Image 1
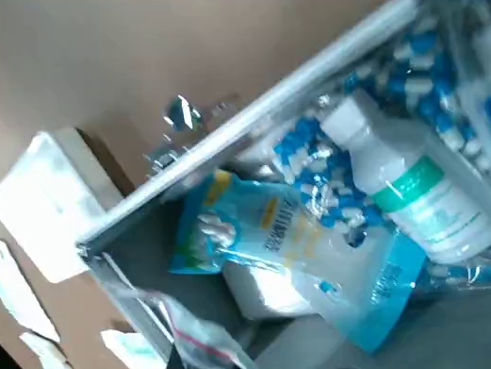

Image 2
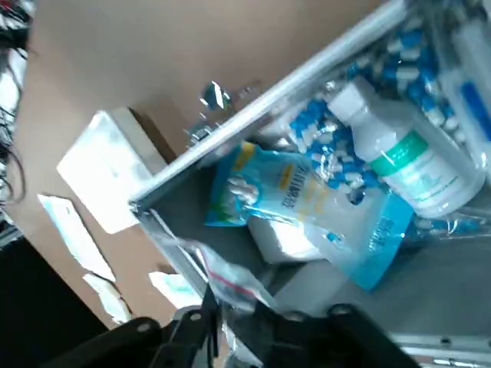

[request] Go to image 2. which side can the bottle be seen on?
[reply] right
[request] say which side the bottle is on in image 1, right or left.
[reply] right
